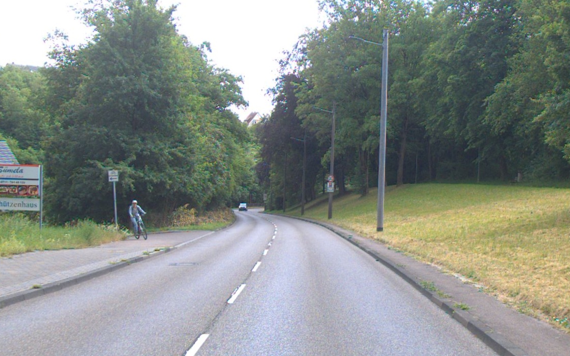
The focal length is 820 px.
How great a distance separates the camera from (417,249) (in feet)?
80.7

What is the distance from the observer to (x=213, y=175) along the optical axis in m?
61.1

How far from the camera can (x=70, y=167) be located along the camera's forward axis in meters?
49.5

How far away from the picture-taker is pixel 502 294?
12997 mm

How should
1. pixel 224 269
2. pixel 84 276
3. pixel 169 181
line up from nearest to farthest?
1. pixel 84 276
2. pixel 224 269
3. pixel 169 181

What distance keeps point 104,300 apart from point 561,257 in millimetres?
9410

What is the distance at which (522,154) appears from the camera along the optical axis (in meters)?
70.1

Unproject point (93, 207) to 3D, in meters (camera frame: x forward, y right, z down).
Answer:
(47.28, -10.79, 1.58)

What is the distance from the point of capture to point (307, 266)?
20528 mm

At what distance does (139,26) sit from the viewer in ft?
152

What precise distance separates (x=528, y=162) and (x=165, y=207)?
30.7 meters

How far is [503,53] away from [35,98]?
37.2 meters

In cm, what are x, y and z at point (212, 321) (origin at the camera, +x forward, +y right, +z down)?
(1098, -97, 181)

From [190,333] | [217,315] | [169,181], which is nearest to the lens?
[190,333]

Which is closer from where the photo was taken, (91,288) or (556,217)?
(91,288)

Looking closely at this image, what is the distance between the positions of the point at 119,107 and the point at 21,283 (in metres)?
30.4

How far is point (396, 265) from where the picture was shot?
1944cm

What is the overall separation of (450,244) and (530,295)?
12596 millimetres

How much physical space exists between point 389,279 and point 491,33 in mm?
51486

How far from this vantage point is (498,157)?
6991 cm

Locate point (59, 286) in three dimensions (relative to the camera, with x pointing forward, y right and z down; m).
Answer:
(15.15, -4.07, 1.87)

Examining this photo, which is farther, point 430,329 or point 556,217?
point 556,217

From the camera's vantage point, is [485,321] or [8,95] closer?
[485,321]
